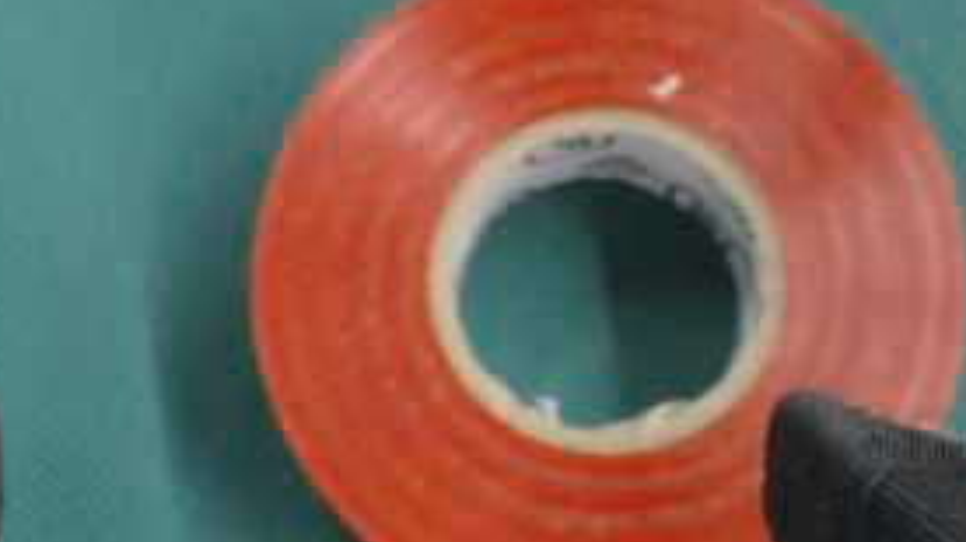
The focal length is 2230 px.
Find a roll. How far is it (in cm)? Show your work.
Location: (656, 68)
Endpoints: (362, 536), (842, 26)
Span in the image = √((842 - 362)² + (536 - 26)²) = 700 px
Real span ≈ 7.3 cm
Distance = focal length × real span / span in the image = 2230 × 7.3 / 700 = 23.3 cm
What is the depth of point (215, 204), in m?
0.252
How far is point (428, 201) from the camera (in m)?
0.233
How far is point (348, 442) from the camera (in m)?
0.228
